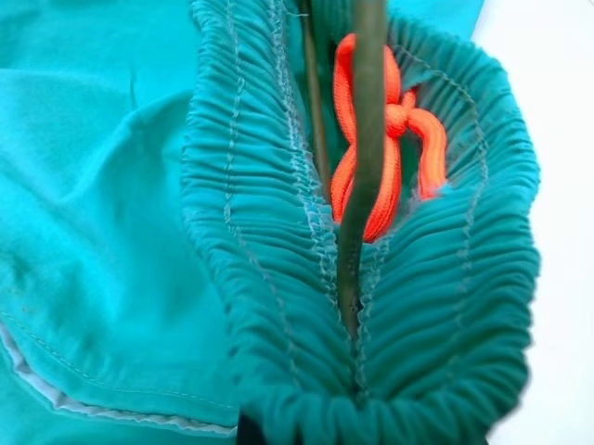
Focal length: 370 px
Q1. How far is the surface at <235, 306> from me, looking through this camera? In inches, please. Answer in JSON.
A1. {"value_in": 3.1}

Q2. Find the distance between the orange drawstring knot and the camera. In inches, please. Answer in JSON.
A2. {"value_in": 3.9}

